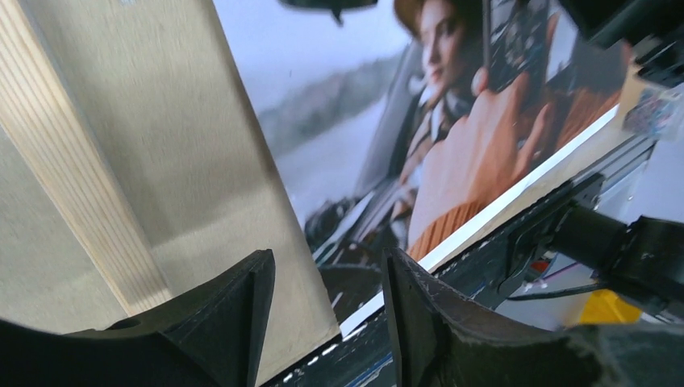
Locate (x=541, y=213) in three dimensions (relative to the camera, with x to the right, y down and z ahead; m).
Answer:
(0.219, 0.018, 0.387)

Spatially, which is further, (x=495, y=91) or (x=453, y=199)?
(x=453, y=199)

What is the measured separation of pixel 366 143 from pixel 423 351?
12.4cm

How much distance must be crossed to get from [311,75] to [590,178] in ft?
1.433

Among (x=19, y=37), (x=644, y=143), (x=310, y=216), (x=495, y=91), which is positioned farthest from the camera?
(x=644, y=143)

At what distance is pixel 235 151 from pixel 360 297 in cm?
13.9

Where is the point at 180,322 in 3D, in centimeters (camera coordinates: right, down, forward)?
(-3.4, 2.6, 7.1)

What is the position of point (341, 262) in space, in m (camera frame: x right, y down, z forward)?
(-0.003, 0.040, 0.215)

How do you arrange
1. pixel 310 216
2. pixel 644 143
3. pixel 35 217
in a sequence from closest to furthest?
pixel 35 217
pixel 310 216
pixel 644 143

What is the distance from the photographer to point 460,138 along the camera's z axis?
0.240 m

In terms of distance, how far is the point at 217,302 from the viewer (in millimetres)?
86

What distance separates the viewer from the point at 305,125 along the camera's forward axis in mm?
163

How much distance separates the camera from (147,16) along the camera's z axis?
0.380 ft

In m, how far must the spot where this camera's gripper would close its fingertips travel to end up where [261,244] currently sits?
0.052

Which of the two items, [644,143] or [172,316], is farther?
[644,143]

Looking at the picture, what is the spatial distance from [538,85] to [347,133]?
18.8 cm

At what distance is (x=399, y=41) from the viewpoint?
175 millimetres

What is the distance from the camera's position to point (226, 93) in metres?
0.141

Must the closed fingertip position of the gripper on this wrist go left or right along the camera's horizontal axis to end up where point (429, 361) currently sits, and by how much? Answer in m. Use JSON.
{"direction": "right", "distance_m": 0.027}

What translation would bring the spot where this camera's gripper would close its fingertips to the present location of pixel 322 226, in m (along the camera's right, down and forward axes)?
(-0.006, -0.008, 0.046)

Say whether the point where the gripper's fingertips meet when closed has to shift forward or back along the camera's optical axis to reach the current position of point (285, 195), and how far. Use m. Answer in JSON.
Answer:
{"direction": "forward", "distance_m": 0.031}

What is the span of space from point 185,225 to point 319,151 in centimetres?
7.1

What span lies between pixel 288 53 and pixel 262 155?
47 mm

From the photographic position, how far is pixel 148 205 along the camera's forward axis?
5.56 inches

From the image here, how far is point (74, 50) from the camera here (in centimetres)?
10.9

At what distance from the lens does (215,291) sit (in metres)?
0.094

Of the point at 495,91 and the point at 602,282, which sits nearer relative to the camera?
the point at 495,91
